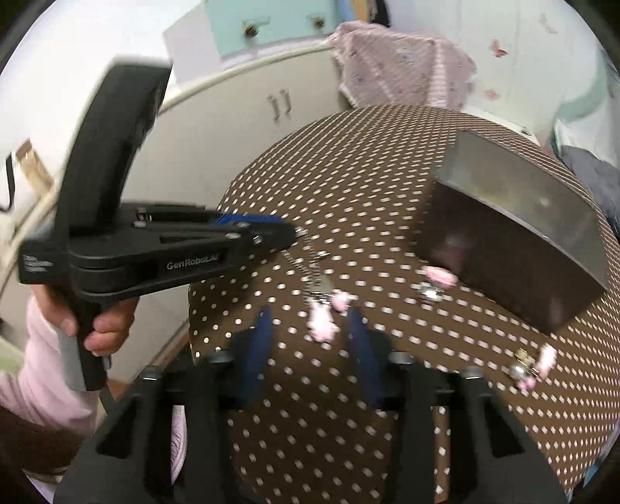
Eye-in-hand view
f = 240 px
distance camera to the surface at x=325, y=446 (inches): 3.9
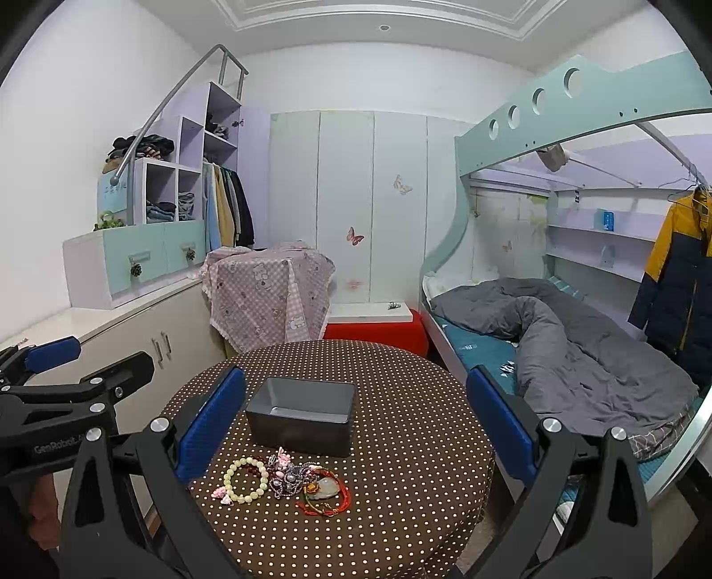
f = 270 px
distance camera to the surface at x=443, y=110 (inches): 66.3
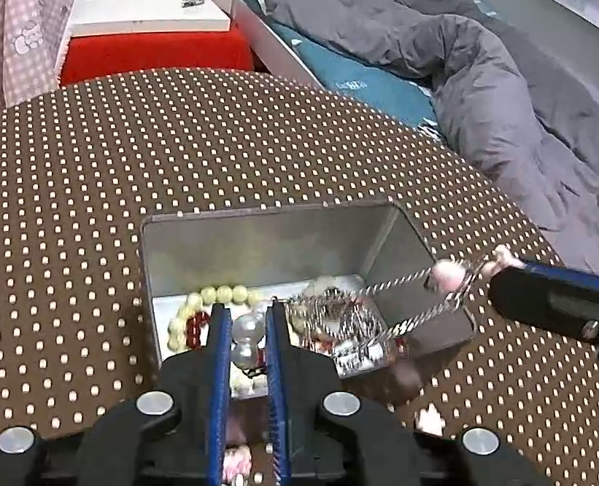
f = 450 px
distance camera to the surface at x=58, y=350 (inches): 8.1
